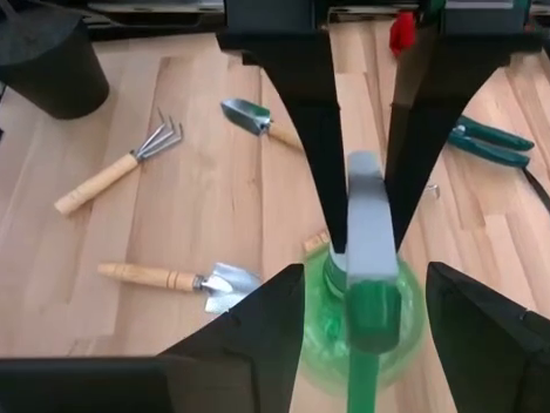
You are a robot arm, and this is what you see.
Input: Does the trowel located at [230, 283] sit sideways between the wooden handle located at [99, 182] and the image's right edge?
Output: yes
Input: To move the wooden handle farther from the frame's centre, would a right or left pan of the camera help?
Output: right
